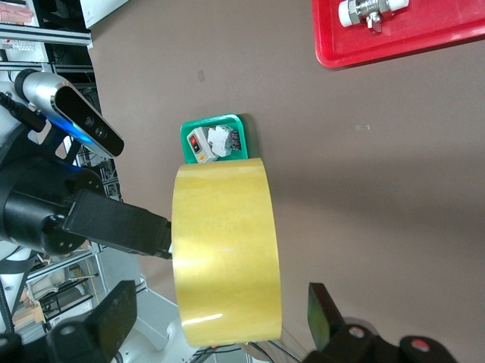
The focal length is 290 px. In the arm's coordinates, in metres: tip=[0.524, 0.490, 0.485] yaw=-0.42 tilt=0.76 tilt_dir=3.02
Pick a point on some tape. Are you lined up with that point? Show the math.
Tape: pixel (226, 265)
Spot straight below the gripper: (225, 289)
Error right in the picture ≈ 0.017 m
Error up in the picture ≈ 0.031 m
Picture right, in the arm's axes = (cos(yaw), sin(yaw)) = (cos(-0.42), sin(-0.42)) = (0.913, -0.408)
Picture up, in the arm's axes = (-sin(yaw), cos(yaw)) = (0.408, 0.913)
Move = error right × picture right + error up × picture up = 0.017 × (0.913, -0.408) + 0.031 × (0.408, 0.913) = (0.028, 0.021) m
Goal = tip + move = (0.524, 0.490) + (0.028, 0.021) = (0.552, 0.511) m
Distance to move = √(0.028² + 0.021²) = 0.035 m
Lined up (within 0.02 m)? 0.035 ≥ 0.02, so no
